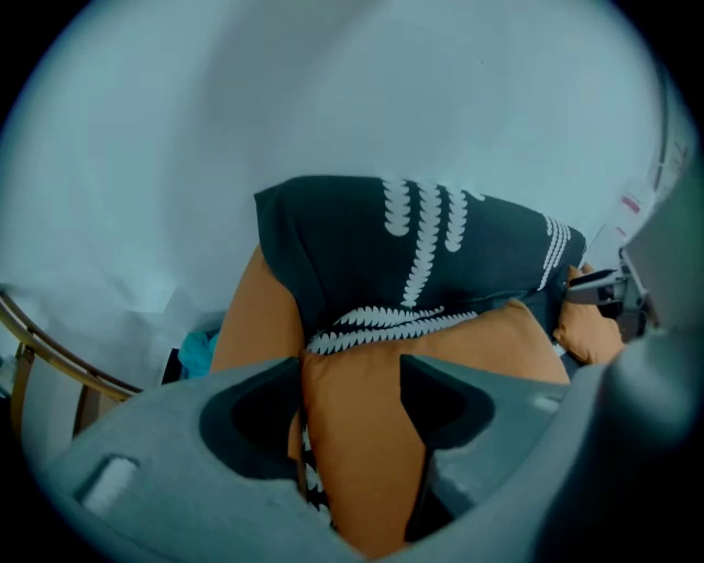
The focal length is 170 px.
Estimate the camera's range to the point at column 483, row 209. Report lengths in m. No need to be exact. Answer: Roughly 0.28 metres.
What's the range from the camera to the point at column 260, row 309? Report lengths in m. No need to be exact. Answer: Looks like 0.20 metres.
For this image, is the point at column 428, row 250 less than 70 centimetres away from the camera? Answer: yes
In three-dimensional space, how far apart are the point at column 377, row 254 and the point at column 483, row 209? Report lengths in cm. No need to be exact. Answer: ~25 centimetres
